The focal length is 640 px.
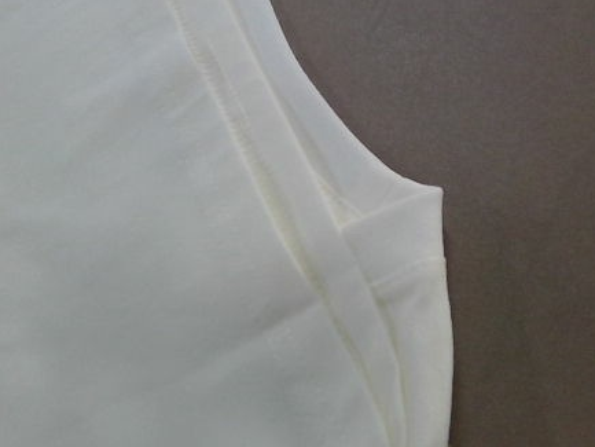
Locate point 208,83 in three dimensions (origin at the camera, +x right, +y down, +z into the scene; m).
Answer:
(-0.032, -0.051, 0.232)

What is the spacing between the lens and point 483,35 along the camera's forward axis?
21.7cm

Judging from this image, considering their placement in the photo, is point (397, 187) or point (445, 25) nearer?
point (397, 187)

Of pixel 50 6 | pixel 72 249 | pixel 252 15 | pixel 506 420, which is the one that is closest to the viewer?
pixel 506 420

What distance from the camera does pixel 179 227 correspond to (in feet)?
0.70

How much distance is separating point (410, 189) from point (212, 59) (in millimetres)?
91

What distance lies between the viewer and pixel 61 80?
0.25m

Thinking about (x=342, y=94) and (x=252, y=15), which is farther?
(x=252, y=15)

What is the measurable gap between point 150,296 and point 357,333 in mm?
68

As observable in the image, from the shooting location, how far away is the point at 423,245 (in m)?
0.19

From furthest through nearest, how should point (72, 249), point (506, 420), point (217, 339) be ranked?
point (72, 249)
point (217, 339)
point (506, 420)

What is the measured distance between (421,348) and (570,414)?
4.4cm

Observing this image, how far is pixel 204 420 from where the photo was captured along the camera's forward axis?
190 mm

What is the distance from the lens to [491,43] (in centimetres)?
21.5

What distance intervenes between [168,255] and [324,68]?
8.6cm

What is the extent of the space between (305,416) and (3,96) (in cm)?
17.0

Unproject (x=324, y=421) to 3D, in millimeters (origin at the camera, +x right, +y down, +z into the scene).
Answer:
(8, 56, 180)

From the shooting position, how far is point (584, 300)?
178 mm

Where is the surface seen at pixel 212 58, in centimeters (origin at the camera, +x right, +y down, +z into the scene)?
(-3.1, -6.1, 23.6)

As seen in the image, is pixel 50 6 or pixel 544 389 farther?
pixel 50 6

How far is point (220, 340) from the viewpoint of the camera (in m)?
0.20

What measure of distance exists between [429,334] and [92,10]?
0.603 ft

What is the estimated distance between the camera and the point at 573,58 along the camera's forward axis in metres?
0.21
